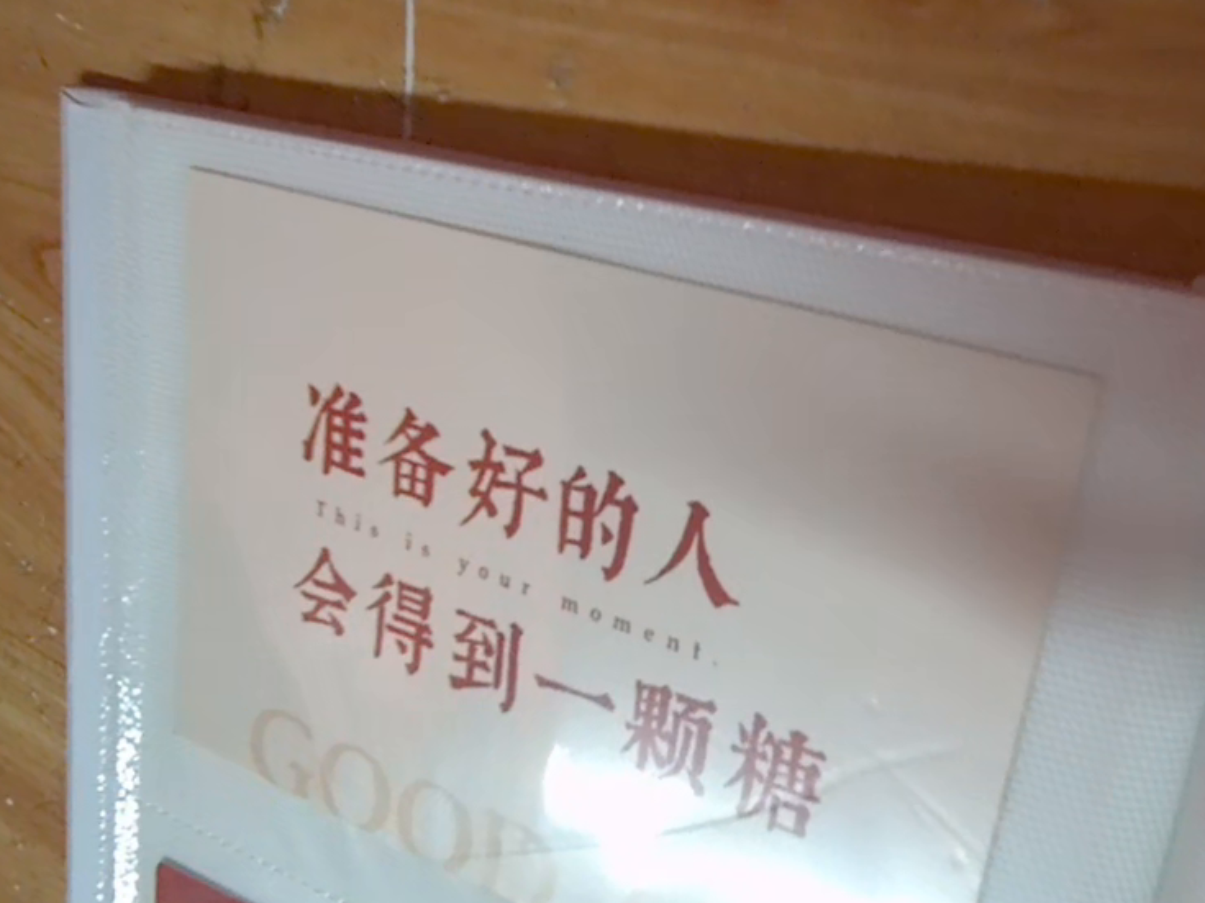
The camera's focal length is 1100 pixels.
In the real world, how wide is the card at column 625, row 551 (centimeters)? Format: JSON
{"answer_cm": 9.3}
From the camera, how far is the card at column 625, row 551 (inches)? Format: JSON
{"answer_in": 6.1}
